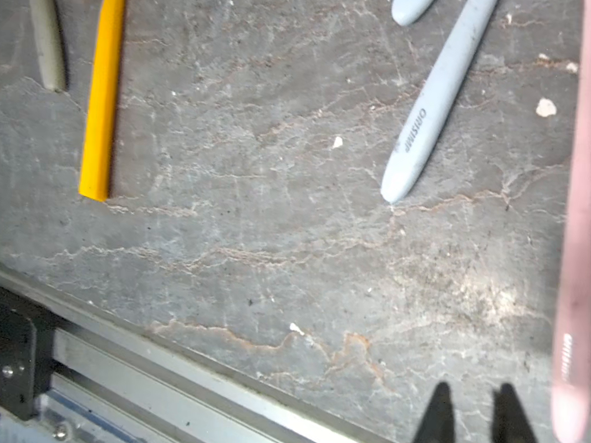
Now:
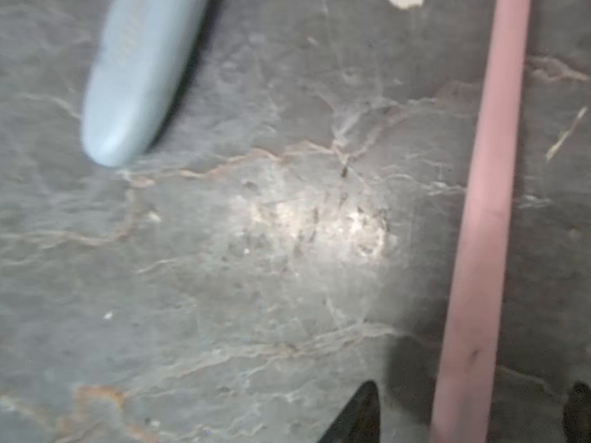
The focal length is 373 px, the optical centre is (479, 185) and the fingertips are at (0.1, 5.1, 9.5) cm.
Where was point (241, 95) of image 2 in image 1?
[455, 165]
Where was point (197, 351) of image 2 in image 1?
[413, 316]
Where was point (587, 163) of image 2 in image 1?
out of view
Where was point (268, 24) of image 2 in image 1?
[472, 128]
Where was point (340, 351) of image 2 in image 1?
[497, 324]
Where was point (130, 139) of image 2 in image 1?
[402, 188]
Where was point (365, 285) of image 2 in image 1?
[515, 280]
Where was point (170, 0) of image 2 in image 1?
[431, 120]
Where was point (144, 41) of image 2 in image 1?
[417, 140]
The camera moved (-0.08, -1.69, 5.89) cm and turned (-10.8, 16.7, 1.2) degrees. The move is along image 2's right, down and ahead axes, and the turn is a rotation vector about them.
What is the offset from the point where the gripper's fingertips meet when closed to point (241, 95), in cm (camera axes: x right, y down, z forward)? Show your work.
Same point in image 1: (455, 165)
Lens distortion: small
Without the rotation = (455, 165) rotated by (10.8, -16.7, -1.2) degrees = (336, 90)
Shift in x = 336 − 241 = 95 px
Pixels from centre = 336 − 479 = -143 px
Depth = (focal length × move right − pixels from centre × move ahead) / shift = (373 × (-0.08) − (-143) × 5.89) / 95 = (-29.84 − (-842.27)) / 95 = 812.43 / 95 = 8.6 cm
Right of the camera ≈ -5.4 cm
Down from the camera ≈ -1.9 cm
Offset = (right, down, depth) − fingertips = (-5.4, -1.9, 8.6) − (0.1, 5.1, 9.5) = (-5.5, -7.0, -0.9) cm
Is that point where the fingertips would close? no
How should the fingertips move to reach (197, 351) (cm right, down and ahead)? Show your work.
Same point in image 1: (413, 316)
Lens distortion: small
Without the rotation = (413, 316) rotated by (10.8, -16.7, -1.2) degrees = (300, 252)
Shift in x = 300 − 197 = 103 px
Pixels from centre = 300 − 479 = -179 px
Depth = (focal length × move right − pixels from centre × move ahead) / shift = (373 × (-0.08) − (-179) × 5.89) / 103 = (-29.84 − (-1054.31)) / 103 = 1024.47 / 103 = 9.9 cm
Right of the camera ≈ -7.5 cm
Down from the camera ≈ 4.1 cm
Offset = (right, down, depth) − fingertips = (-7.5, 4.1, 9.9) − (0.1, 5.1, 9.5) = (-7.6, -1.0, 0.4) cm
Is that point where the fingertips would close? no
